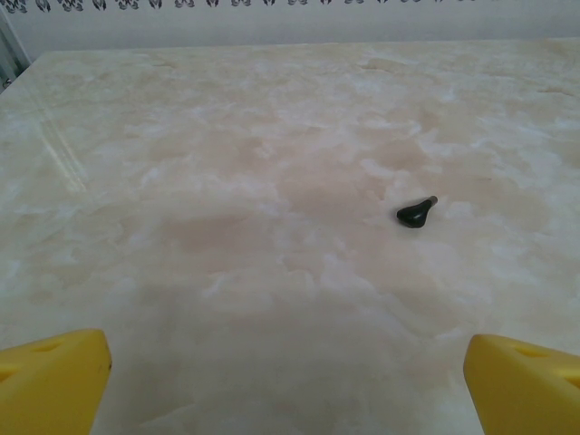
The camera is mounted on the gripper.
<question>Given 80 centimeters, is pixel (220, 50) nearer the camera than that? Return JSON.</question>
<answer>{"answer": true}</answer>
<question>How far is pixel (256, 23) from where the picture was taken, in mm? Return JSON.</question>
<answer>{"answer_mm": 391}</answer>
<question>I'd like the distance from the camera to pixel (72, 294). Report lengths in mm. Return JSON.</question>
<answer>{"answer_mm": 187}</answer>
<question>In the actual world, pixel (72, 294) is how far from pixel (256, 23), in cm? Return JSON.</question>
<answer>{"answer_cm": 33.9}</answer>
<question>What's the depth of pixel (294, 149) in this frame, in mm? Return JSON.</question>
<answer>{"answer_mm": 266}</answer>
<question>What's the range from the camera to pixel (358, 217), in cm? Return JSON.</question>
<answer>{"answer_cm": 21.8}</answer>
